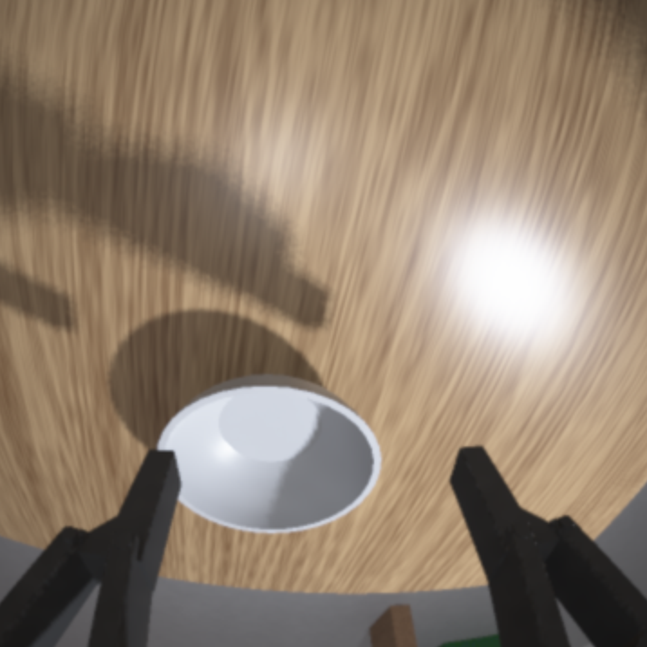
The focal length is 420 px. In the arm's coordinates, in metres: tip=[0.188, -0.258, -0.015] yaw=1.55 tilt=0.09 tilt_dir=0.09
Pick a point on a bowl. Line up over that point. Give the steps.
Bowl: pixel (271, 454)
Spot straight below the gripper: (312, 389)
Error right in the picture: about -0.017 m
Error up in the picture: about -0.053 m
Picture right, in the arm's axes = (cos(yaw), sin(yaw)) = (cos(1.55), sin(1.55)) = (0.021, 1.000)
Picture up, in the arm's axes = (-sin(yaw), cos(yaw)) = (-1.000, 0.021)
Move = error right * picture right + error up * picture up = -0.017 * (0.021, 1.000) + (-0.053) * (-1.000, 0.021) = (0.053, -0.018) m
New position = tip + move = (0.188, -0.258) + (0.053, -0.018) = (0.241, -0.276) m
Distance to move = sqrt(0.053^2 + (-0.018)^2) = 0.056 m
Lined up to begin with (within 0.02 m)? 0.056 >= 0.02, so no
